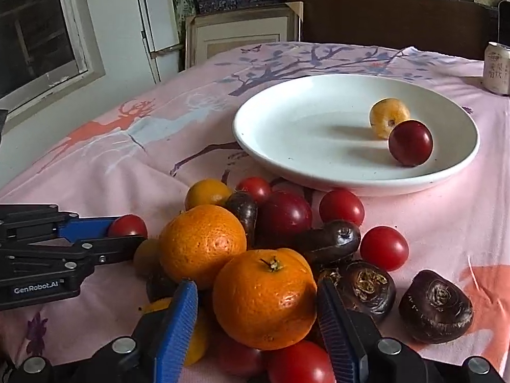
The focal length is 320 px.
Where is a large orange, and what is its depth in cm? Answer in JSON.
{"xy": [264, 291], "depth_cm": 11.4}
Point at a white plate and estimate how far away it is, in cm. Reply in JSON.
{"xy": [307, 129], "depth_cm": 34.4}
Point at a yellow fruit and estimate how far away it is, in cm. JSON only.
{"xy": [386, 113], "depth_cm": 30.5}
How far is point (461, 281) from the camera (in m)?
0.17
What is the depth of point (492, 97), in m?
0.40
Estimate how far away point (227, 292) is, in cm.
11.9
